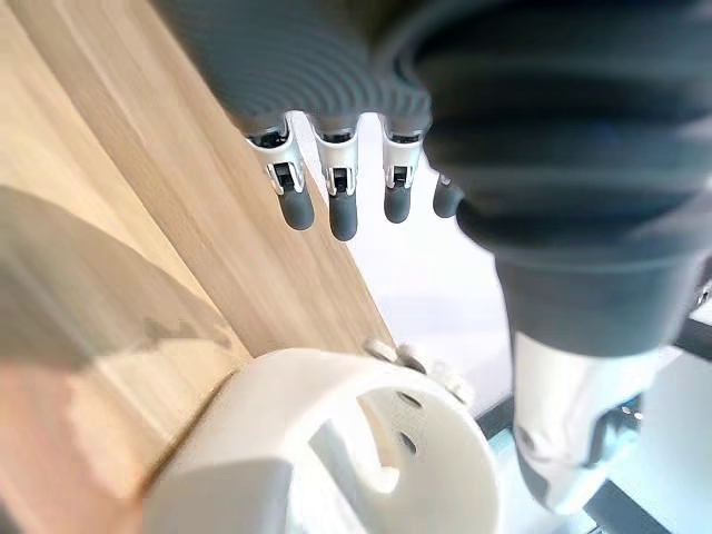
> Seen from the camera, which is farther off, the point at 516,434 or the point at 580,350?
the point at 516,434
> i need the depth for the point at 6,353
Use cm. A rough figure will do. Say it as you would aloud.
seven centimetres
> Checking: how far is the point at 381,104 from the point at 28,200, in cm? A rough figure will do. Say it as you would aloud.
nine centimetres
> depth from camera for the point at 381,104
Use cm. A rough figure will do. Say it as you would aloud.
seven centimetres
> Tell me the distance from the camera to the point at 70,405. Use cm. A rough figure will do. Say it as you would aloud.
eight centimetres
